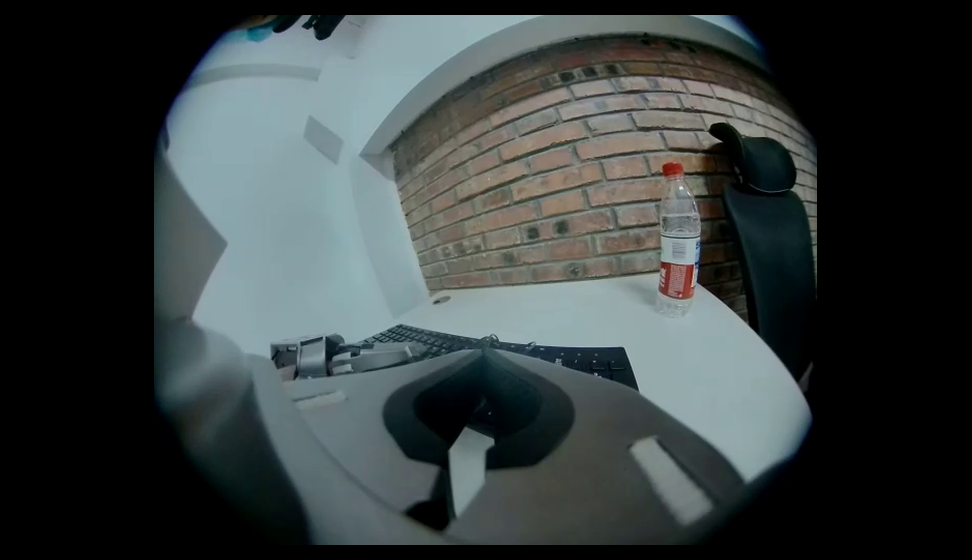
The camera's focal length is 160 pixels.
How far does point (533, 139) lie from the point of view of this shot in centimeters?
34.0 cm
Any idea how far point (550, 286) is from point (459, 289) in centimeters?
35.7 cm
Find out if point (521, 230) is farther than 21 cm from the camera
Yes
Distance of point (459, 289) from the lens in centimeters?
63.3 cm
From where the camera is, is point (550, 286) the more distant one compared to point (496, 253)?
No
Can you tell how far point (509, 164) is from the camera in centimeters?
39.5 cm
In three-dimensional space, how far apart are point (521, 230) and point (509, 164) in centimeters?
20.0 cm
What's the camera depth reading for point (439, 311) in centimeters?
48.1 cm
